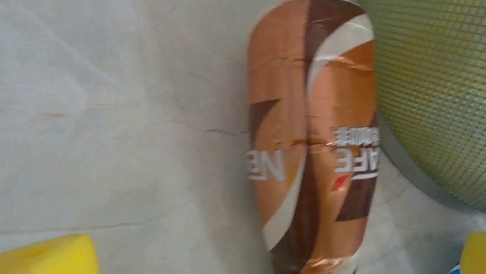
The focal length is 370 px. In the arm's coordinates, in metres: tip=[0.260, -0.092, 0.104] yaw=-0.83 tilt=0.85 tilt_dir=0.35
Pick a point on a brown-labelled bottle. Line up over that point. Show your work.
Brown-labelled bottle: at (309, 189)
Where the gripper would land: (204, 245)
Error right in the image ≈ 0.026 m
Error up in the image ≈ 0.021 m
Image right, in the arm's axes = (cos(yaw), sin(yaw)) = (cos(-0.83), sin(-0.83)) = (0.675, -0.738)
Image up, in the arm's axes = (-sin(yaw), cos(yaw)) = (0.738, 0.675)
Move = error right × image right + error up × image up = 0.026 × (0.675, -0.738) + 0.021 × (0.738, 0.675) = (0.033, -0.005) m
New position = tip + move = (0.260, -0.092) + (0.033, -0.005) = (0.293, -0.097) m
Length of the move = √(0.033² + (-0.005)²) = 0.033 m
Lined up already (within 0.02 m)? 0.033 ≥ 0.02, so no
